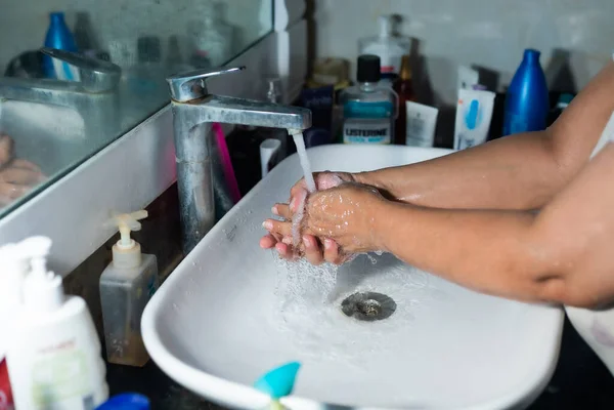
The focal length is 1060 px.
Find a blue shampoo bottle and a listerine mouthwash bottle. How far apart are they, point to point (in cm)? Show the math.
Blue shampoo bottle: at (527, 97), depth ≈ 182.4 cm
Listerine mouthwash bottle: at (368, 107), depth ≈ 181.7 cm
Difference across the image ≈ 27.3 cm
Depth difference = 182.4 − 181.7 = 0.7 cm
Straight-line distance = √(difference across the image² + depth difference²) = √(27.3² + 0.7²) = 27.3 cm
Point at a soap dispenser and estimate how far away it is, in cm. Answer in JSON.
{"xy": [127, 294], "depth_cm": 128.6}
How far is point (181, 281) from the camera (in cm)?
129.3
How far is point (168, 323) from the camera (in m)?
1.24
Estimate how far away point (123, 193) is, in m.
1.38
